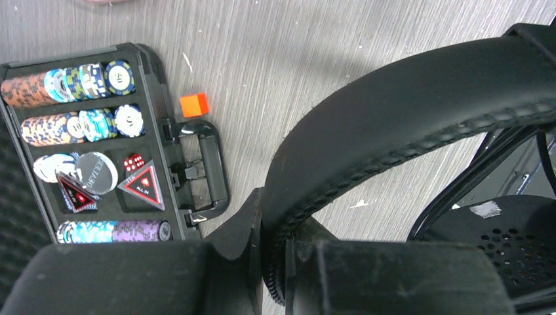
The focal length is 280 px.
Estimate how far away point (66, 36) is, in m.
0.384
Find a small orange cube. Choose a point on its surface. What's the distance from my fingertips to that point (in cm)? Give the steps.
Where the fingertips would meet: at (273, 193), depth ≈ 14.9 cm
Small orange cube: at (194, 104), depth ≈ 35.5 cm
Ahead = object depth − fingertip depth = 35.5 − 14.9 = 20.6 cm
Right of the fingertips ≈ -10.2 cm
Down from the fingertips ≈ -8.7 cm
Distance = √(ahead² + right² + down²) = √(20.6² + (-10.2)² + (-8.7)²) = 24.6 cm
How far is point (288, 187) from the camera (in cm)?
8.3
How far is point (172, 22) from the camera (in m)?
0.353
